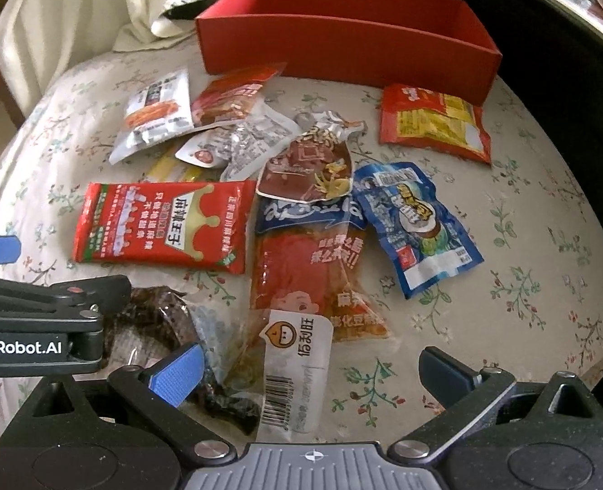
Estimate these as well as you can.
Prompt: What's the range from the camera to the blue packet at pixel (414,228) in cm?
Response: 20.1 centimetres

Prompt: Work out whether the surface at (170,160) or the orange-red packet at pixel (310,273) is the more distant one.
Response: the surface at (170,160)

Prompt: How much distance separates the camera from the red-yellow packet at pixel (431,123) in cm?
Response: 24.5 centimetres

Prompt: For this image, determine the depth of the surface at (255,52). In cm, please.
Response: 27.8 centimetres

